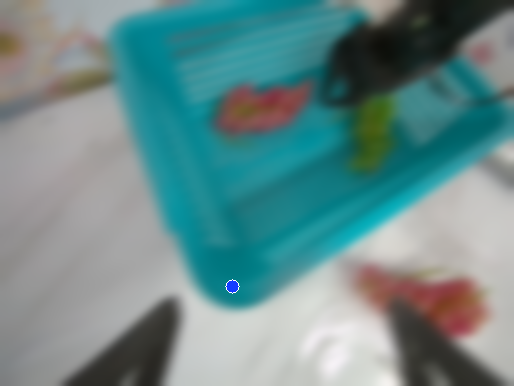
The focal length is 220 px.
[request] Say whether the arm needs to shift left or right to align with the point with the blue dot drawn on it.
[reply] Confirmed: left.
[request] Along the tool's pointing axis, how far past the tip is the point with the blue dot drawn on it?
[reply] Something like 3.0 cm.
